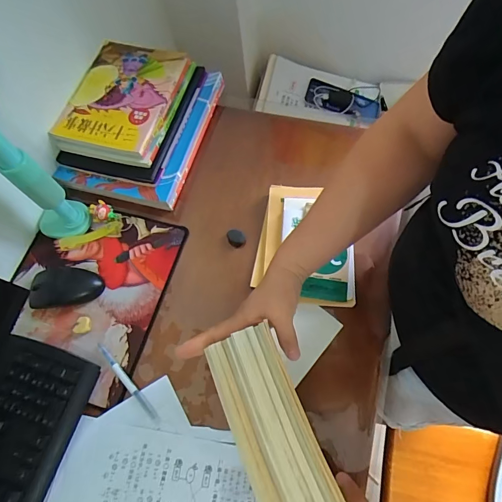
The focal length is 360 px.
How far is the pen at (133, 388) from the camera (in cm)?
48.8
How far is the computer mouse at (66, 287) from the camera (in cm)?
53.3
